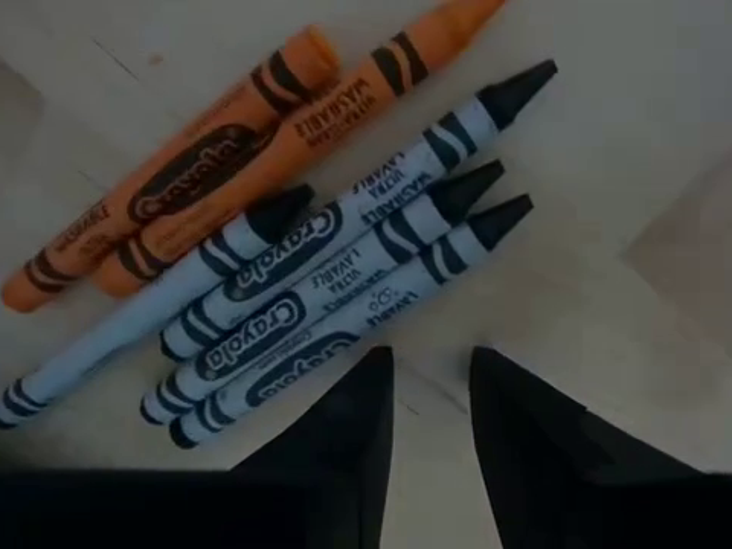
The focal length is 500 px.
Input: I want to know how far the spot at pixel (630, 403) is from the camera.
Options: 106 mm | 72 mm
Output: 106 mm
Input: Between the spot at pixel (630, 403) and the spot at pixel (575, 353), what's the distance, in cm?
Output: 1.8 cm.
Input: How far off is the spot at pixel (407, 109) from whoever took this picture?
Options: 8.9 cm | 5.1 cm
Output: 8.9 cm
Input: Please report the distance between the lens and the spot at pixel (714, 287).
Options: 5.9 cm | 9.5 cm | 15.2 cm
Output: 9.5 cm
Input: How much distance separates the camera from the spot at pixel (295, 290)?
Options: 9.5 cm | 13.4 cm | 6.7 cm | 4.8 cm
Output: 9.5 cm
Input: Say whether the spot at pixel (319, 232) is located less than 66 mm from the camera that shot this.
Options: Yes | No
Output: No
